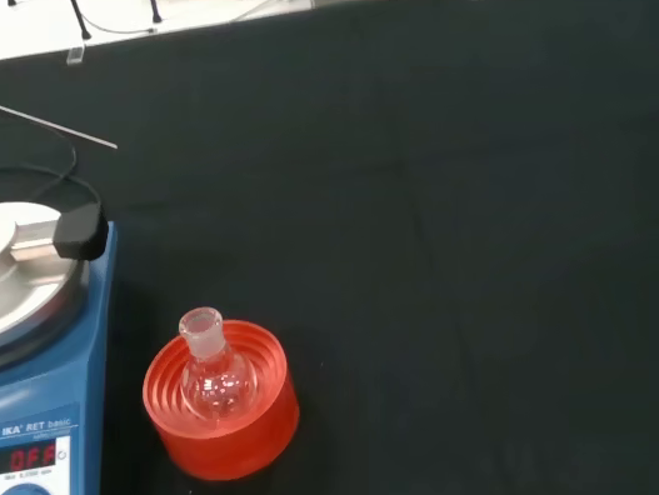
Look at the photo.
Question: I need to know which of the spot at <55, 444> and the spot at <129, 335> is farther from the camera.
Answer: the spot at <129, 335>

Question: Relative to the camera, is the spot at <41, 156> nearer than the spot at <161, 54>? Answer yes or no.
Answer: yes

Question: More than 2000 mm between the camera and the spot at <54, 5>? Answer yes or no.
Answer: yes

Question: From where the camera stands, is the spot at <348, 110> or the spot at <141, 364> closer?
Answer: the spot at <141, 364>

Question: How far is the spot at <54, 5> away from the spot at <129, 335>?
Answer: approximately 2468 mm

Question: How far apart are the spot at <161, 54> and the spot at <141, 364> in real space, point to point?
Answer: approximately 476 mm

